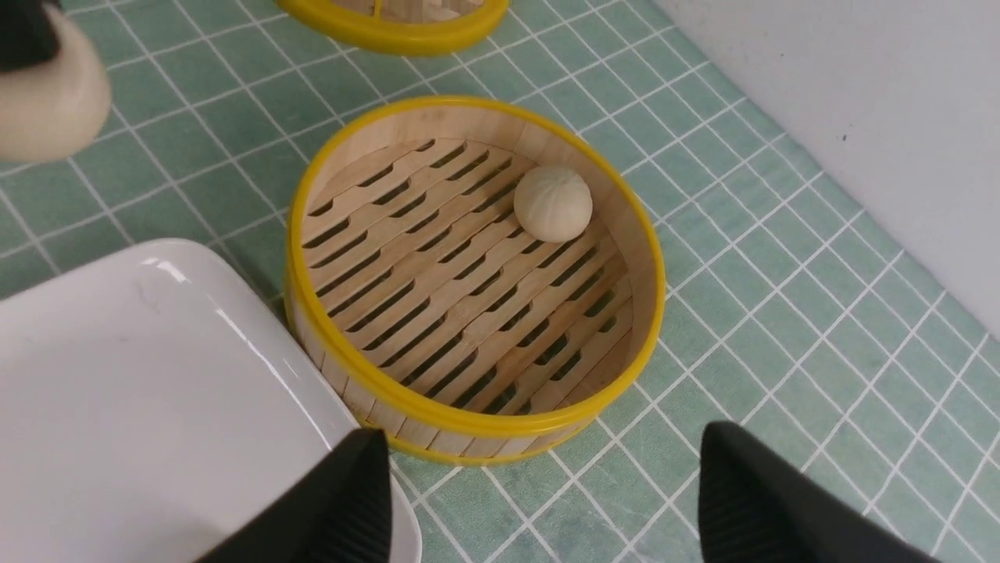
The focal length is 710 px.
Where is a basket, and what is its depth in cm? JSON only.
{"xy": [477, 329], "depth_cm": 42.5}
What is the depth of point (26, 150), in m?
0.230
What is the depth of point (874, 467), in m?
0.499
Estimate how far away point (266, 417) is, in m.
0.380
